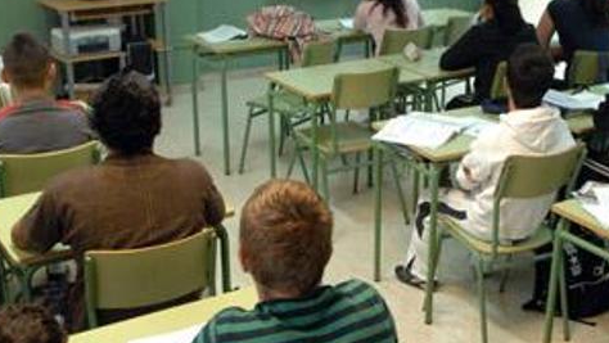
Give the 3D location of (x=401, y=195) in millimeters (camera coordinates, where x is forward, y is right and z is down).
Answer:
(5026, 542, 137)

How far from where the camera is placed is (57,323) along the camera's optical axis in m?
1.53

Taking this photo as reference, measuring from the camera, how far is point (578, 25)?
4.98 metres

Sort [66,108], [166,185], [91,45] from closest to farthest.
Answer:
[166,185] < [66,108] < [91,45]

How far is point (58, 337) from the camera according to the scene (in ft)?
4.92

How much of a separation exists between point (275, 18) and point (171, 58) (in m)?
1.87

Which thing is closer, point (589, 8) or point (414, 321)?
point (414, 321)

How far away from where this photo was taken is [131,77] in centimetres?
271

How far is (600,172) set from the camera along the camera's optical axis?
3.92 meters

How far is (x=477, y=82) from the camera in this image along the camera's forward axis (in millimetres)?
4815

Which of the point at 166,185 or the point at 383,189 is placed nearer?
the point at 166,185

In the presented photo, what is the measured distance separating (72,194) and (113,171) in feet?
0.42

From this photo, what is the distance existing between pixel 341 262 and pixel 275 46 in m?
1.76

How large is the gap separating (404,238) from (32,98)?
2065mm

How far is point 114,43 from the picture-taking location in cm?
681

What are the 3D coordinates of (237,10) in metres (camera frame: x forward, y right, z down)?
(7.68, -0.56, -1.35)

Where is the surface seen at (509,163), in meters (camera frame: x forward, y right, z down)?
(3.26, 0.75, -0.03)

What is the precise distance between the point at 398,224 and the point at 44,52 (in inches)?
86.6

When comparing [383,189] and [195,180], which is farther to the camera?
[383,189]

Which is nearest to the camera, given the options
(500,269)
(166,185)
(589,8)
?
(166,185)

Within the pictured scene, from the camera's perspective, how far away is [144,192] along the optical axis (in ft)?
8.46

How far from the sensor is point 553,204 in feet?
10.8

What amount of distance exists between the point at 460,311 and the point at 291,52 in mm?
2430
